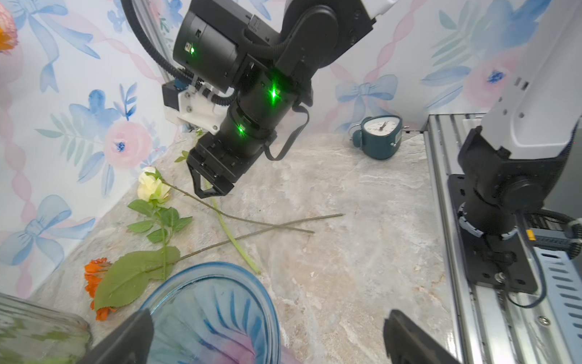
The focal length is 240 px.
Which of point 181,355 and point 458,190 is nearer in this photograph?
point 181,355

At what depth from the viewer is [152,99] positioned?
26.76 inches

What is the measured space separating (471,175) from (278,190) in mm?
321

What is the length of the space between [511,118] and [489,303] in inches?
8.47

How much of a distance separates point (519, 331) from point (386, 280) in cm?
14.4

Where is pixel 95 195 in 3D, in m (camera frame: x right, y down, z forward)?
(-0.482, 0.031, 0.550)

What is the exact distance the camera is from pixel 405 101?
2.026 ft

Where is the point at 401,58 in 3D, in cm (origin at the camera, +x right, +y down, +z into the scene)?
(23.6, -25.3, 55.7)

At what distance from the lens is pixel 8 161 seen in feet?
1.320

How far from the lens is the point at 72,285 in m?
0.425

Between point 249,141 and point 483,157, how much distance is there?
0.957 ft

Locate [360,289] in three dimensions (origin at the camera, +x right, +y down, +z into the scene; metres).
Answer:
(0.097, 0.146, 0.362)

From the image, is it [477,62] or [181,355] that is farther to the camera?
[477,62]

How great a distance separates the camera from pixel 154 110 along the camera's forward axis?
0.690 metres

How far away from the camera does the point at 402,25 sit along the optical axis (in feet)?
1.698

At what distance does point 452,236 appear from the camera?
0.403m

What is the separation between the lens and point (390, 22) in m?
0.519

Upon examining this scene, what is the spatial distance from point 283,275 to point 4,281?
53.2 cm

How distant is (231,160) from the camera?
281mm

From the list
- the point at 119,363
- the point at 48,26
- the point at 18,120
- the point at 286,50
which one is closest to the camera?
the point at 119,363

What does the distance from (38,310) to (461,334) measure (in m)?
0.551

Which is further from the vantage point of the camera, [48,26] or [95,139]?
[95,139]

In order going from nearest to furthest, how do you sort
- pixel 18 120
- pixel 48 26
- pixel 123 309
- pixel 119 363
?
pixel 119 363 < pixel 123 309 < pixel 18 120 < pixel 48 26
